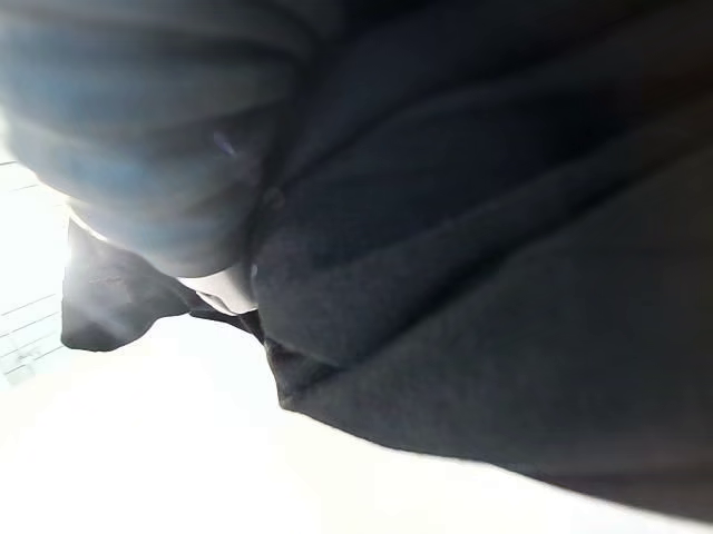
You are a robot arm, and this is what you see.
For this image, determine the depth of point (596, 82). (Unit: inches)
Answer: Point (596, 82) is at a depth of 2.4 inches.
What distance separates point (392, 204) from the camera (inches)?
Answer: The z-distance from the camera to point (392, 204) is 2.7 inches.
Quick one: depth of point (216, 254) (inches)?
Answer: From the viewpoint of this photo, point (216, 254) is 3.1 inches away.
